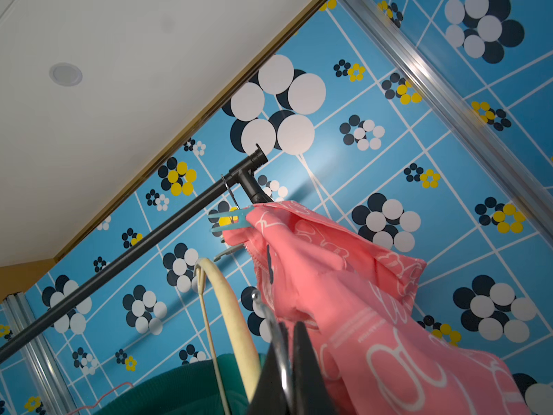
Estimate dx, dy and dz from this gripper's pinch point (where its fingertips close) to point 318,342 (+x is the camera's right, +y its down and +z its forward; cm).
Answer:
(2.3, 2.7, 4.5)

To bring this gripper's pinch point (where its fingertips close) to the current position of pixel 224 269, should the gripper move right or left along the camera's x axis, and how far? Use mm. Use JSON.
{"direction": "left", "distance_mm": 134}

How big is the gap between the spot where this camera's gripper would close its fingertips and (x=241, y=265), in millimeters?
509

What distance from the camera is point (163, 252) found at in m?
0.644

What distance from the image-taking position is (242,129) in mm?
592

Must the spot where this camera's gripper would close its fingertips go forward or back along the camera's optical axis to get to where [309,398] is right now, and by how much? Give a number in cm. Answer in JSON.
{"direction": "back", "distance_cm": 3.6}

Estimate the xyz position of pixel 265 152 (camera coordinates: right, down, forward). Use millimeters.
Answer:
(-24, -129, 575)

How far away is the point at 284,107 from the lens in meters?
0.565

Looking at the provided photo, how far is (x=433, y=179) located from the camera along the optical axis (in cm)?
48.5

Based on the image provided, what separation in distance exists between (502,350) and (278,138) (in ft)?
2.067

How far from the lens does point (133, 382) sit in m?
0.660

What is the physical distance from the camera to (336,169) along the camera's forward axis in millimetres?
533

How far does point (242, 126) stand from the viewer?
592 millimetres

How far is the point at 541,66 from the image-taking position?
0.951 feet

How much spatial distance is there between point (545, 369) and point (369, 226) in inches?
16.16

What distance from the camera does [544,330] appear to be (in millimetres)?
438

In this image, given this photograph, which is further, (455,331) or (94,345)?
(94,345)

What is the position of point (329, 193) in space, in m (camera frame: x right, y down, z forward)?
(0.125, -0.031, 0.537)

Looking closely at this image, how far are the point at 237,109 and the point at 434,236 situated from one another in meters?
0.537

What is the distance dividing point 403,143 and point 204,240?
525 millimetres

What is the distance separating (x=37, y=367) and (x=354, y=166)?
101.3 centimetres

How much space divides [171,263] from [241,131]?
1.252ft

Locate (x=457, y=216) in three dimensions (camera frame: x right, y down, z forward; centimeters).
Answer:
(37.9, 1.8, 47.5)

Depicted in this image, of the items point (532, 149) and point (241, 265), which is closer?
point (532, 149)

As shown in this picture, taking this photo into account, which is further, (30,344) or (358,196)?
(30,344)

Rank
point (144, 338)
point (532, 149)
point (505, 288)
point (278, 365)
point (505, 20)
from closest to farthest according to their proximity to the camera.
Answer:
1. point (278, 365)
2. point (505, 20)
3. point (532, 149)
4. point (505, 288)
5. point (144, 338)

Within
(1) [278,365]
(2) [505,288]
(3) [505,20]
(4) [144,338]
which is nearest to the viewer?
(1) [278,365]
